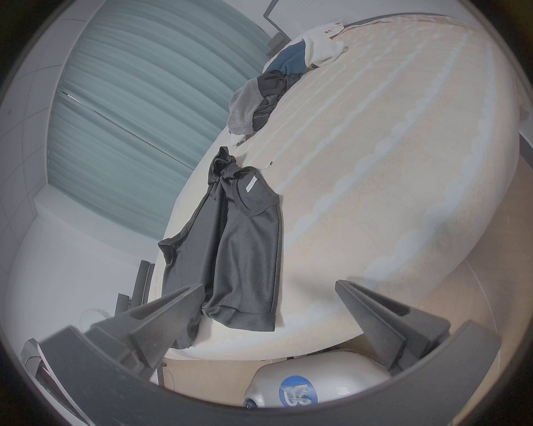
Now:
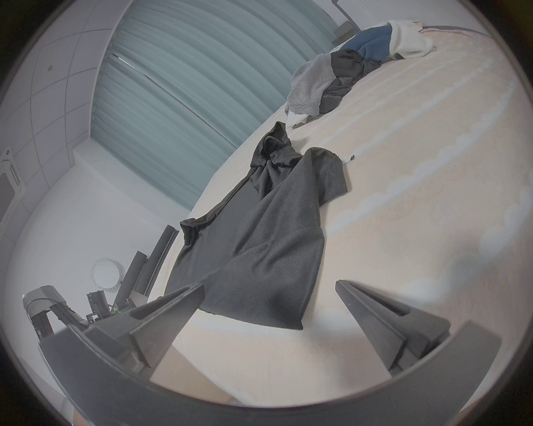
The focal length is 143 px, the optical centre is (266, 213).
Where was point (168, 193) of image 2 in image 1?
[135, 227]
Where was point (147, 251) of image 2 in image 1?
[128, 292]
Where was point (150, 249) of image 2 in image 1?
[131, 289]
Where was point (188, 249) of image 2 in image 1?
[171, 266]
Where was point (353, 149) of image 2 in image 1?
[272, 157]
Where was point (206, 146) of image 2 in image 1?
[163, 172]
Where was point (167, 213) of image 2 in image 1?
[138, 248]
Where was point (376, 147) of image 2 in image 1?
[284, 152]
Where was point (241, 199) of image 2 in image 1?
[206, 212]
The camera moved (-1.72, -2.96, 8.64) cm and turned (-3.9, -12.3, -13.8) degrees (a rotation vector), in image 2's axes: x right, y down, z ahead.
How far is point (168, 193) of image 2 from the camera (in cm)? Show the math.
Same point in image 1: (135, 227)
Lens distortion: too large to triangulate
Depth ≈ 226.8 cm
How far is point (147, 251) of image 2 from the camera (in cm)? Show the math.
Same point in image 1: (128, 292)
Lens distortion: too large to triangulate
Depth ≈ 192.4 cm
